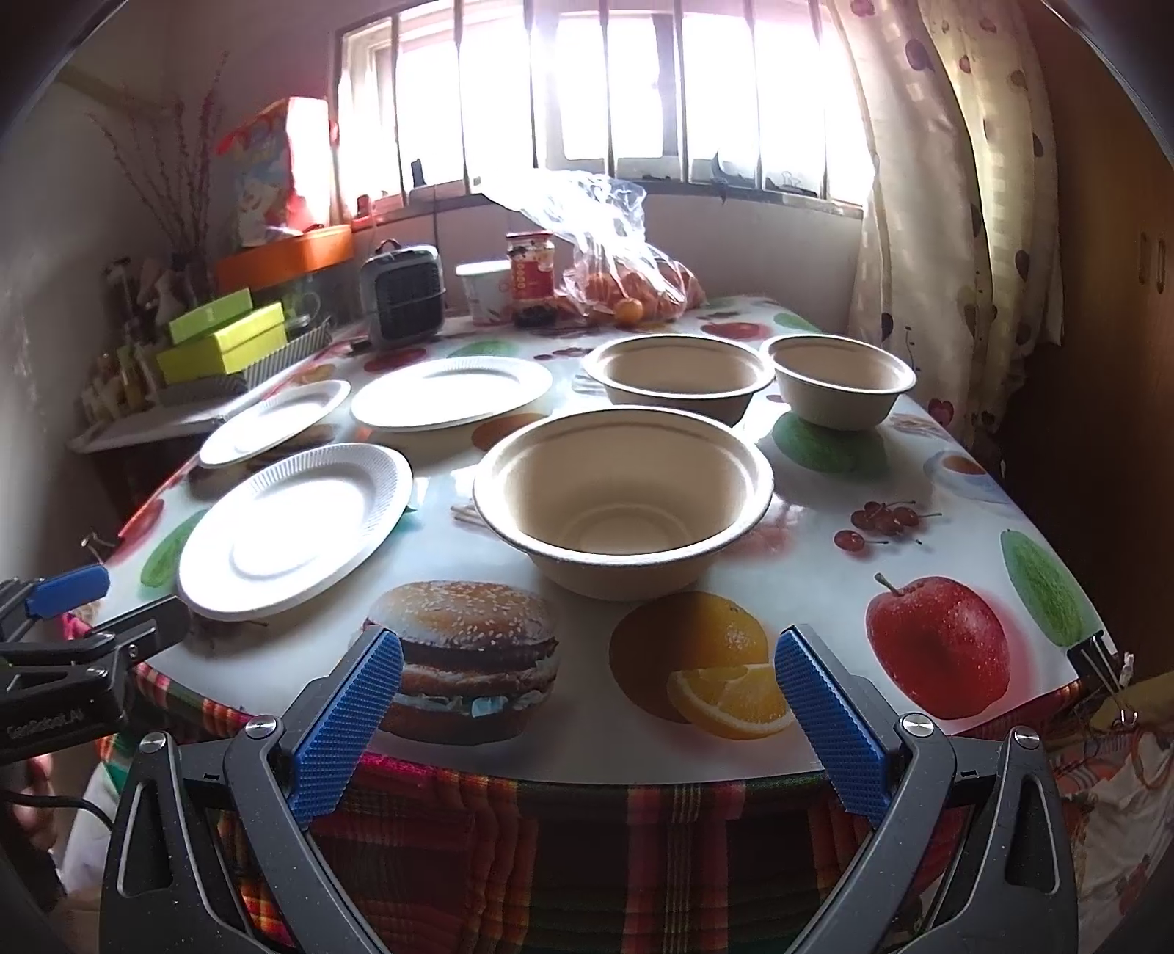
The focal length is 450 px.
Input: What is the depth of the bowl near x=621, y=501 relative to the white paper plate near x=446, y=392, as seen from the camera: farther or closer?
(a) farther (b) closer
Output: b
Input: Can you confirm whether the bowl near x=621, y=501 is narrower than 5.9 cm?
(a) Yes (b) No
Output: b
